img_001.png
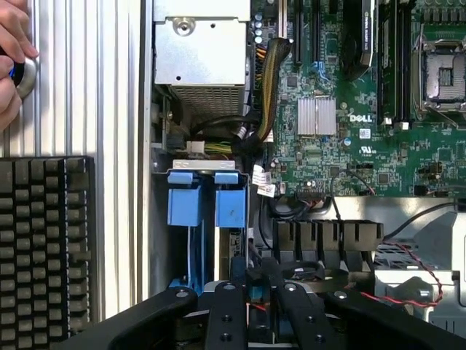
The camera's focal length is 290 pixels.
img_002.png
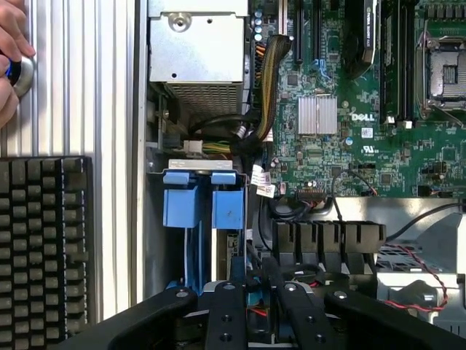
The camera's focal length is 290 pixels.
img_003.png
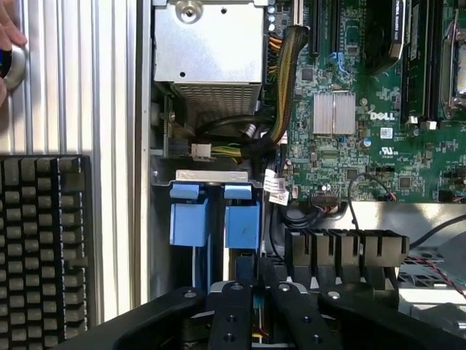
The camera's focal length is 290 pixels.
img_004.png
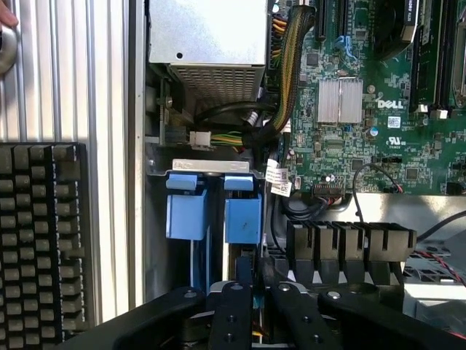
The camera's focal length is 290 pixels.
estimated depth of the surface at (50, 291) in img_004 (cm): 30.7
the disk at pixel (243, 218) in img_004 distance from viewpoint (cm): 16.8
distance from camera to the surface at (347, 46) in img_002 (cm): 30.6
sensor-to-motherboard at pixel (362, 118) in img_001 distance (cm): 34.2
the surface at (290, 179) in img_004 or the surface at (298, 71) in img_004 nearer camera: surface at (298, 71) in img_004
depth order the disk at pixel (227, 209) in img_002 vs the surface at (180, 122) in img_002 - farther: surface at (180, 122) in img_002
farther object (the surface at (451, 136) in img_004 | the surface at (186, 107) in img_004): surface at (451, 136) in img_004
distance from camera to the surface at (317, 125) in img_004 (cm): 29.8
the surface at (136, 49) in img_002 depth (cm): 18.8
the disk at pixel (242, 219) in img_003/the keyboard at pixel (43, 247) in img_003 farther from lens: keyboard
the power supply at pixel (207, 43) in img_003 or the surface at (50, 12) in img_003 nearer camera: power supply at pixel (207, 43) in img_003
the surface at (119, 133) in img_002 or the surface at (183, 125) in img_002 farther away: surface at (119, 133) in img_002
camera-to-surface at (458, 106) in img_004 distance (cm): 29.4
